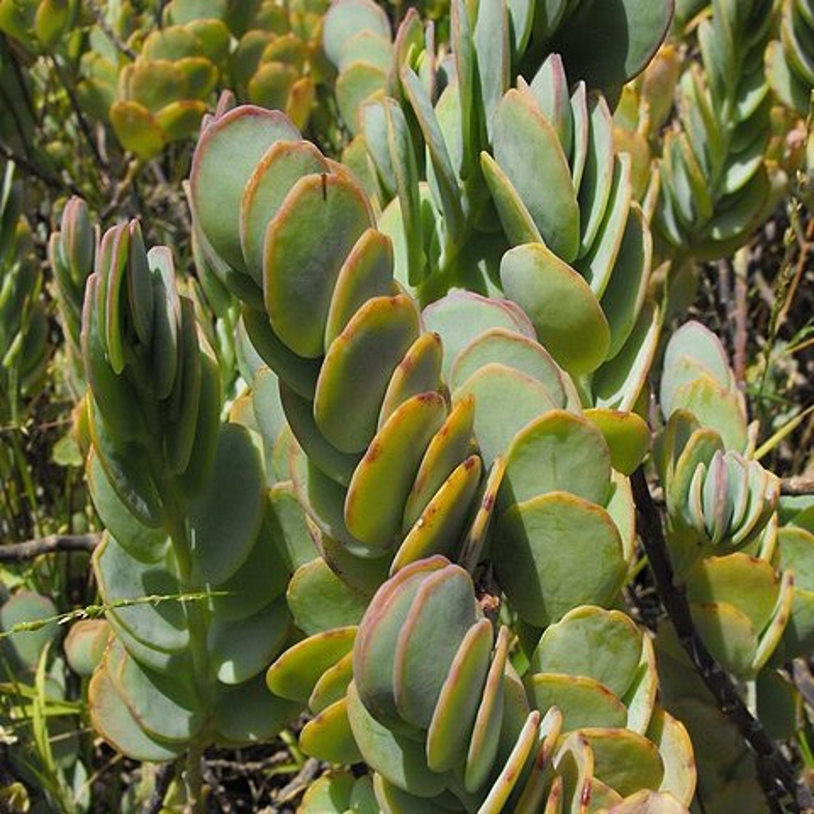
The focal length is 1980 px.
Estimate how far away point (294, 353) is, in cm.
63.4
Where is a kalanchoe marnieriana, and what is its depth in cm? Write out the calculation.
Position in the image: (399, 412)
Edge pixels: (226, 112), (541, 626)
Apparent size = sqrt((541 - 226)^2 + (626 - 112)^2) = 603 px
Real size ≈ 19.0 cm
Depth = focal length * real size / apparent size = 1980 * 19.0 / 603 = 62.4 cm
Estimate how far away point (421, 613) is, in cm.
57.4
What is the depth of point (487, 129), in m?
0.71
